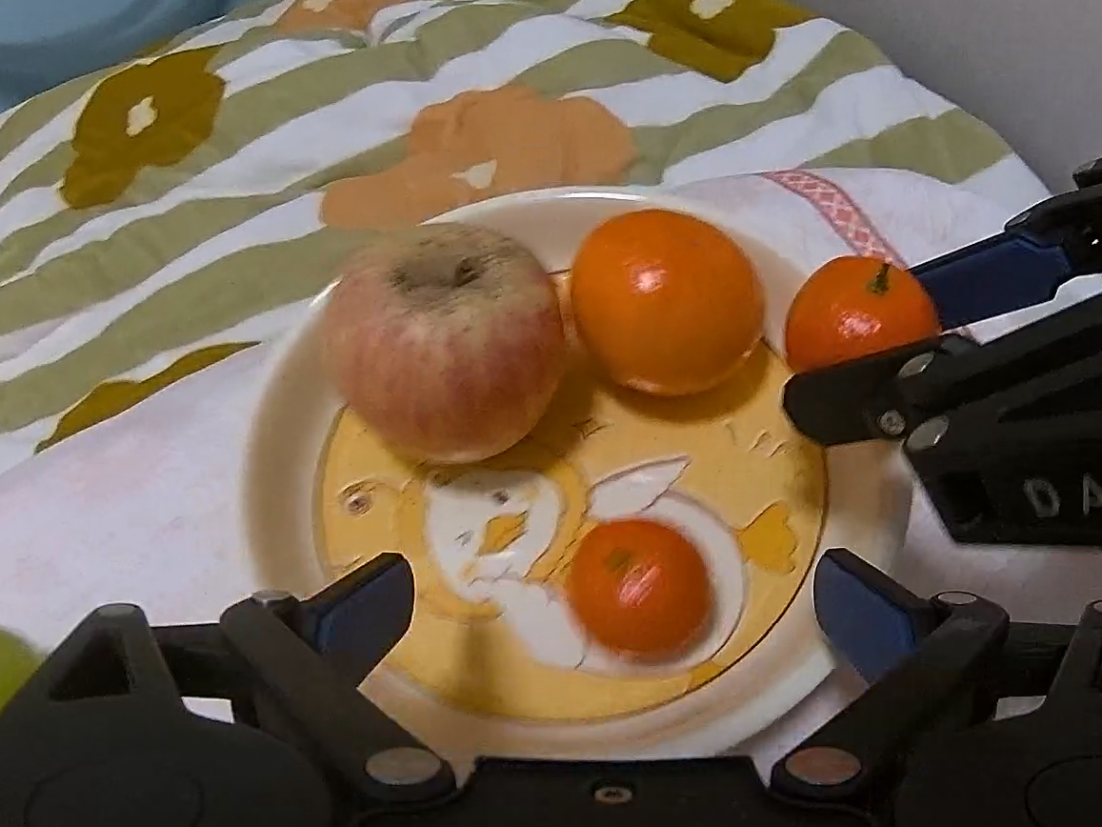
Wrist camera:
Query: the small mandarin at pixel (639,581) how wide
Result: 3.8 centimetres
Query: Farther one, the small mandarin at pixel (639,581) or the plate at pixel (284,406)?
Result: the plate
